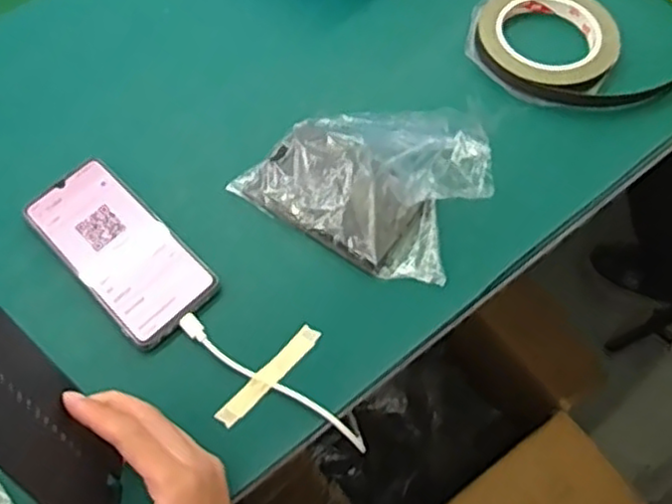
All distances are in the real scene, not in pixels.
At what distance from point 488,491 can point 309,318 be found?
1.563ft

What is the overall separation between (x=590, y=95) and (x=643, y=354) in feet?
2.723

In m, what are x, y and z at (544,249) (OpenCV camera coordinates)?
(0.145, -0.003, 0.507)

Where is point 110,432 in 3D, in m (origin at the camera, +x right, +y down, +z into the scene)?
(-0.122, 0.097, 0.359)

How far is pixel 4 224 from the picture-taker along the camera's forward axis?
0.489 m

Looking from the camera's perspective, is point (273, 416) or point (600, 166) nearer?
point (273, 416)

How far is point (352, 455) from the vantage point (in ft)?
3.169

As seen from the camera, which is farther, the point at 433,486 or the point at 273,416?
the point at 433,486

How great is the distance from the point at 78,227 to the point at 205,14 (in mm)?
232

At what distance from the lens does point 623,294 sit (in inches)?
50.48

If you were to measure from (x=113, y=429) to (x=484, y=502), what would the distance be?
0.587 metres

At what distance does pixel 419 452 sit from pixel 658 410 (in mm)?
478

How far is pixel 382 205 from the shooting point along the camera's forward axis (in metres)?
0.486

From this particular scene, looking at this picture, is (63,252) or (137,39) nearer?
(63,252)

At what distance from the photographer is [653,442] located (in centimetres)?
118.2

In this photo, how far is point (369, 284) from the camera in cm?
48.4

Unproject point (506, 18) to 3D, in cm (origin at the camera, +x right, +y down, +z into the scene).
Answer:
(14.3, -20.1, 59.2)

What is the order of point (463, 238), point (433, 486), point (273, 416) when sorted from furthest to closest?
point (433, 486), point (463, 238), point (273, 416)

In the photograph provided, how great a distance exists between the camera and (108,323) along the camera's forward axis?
0.458 meters

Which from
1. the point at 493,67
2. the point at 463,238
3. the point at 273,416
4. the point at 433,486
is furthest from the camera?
the point at 433,486

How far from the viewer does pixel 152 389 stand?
441 mm

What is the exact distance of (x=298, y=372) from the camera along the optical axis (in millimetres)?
453

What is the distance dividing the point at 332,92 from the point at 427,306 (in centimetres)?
19.7
